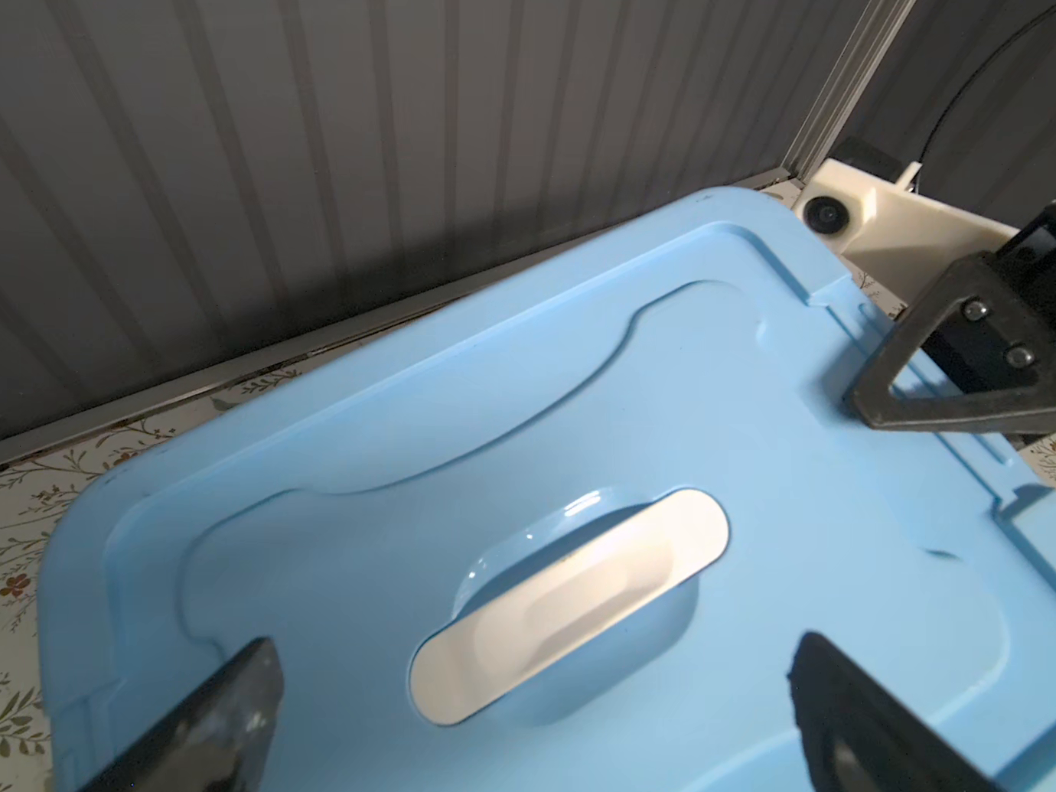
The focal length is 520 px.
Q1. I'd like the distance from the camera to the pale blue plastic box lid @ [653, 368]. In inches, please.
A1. roughly 8.1 in

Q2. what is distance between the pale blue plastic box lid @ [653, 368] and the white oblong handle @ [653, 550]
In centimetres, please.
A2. roughly 6.5 cm

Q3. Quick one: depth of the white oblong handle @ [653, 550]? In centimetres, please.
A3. roughly 18.0 cm

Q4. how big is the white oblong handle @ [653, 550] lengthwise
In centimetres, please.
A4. roughly 12.2 cm

